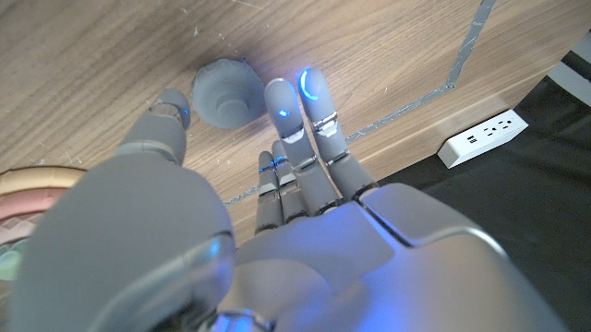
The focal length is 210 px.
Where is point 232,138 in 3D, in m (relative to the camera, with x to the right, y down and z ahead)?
(-0.066, -0.033, 0.231)

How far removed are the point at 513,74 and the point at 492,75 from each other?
0.179 feet

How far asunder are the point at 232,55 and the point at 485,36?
0.925ft

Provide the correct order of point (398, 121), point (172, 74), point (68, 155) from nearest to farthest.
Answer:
point (172, 74), point (68, 155), point (398, 121)

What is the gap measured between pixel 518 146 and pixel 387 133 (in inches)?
14.12

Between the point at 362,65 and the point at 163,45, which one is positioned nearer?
the point at 163,45

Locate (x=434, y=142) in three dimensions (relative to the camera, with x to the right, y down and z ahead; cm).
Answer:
(31.3, -5.7, 45.0)

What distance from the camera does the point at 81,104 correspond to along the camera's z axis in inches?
5.91

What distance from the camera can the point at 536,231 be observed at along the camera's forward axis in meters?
0.397

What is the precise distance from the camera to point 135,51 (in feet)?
0.443

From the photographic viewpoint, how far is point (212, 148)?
0.234 metres

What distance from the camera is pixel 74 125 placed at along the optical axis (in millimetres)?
160

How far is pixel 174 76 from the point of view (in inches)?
6.12

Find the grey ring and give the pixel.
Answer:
[226, 92]

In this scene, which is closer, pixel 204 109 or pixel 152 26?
pixel 152 26

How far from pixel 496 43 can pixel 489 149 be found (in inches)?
12.70

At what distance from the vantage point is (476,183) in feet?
1.524

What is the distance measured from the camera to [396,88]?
0.256 m
